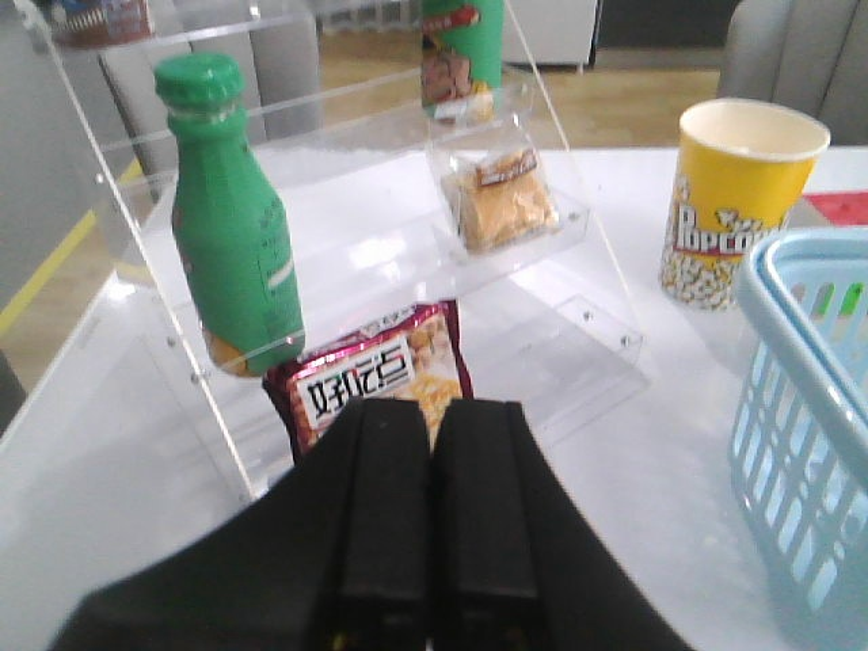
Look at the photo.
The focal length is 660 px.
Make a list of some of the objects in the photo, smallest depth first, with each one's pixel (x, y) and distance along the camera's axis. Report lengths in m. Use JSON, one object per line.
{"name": "green bottle", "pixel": [231, 232], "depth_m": 0.375}
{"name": "light blue plastic basket", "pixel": [799, 448], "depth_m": 0.384}
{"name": "packaged brown snack", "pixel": [412, 353], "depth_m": 0.449}
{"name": "green canister", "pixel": [463, 40], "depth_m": 0.500}
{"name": "packaged brown snack", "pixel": [502, 200], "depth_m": 0.519}
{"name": "yellow popcorn cup", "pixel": [743, 164], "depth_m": 0.539}

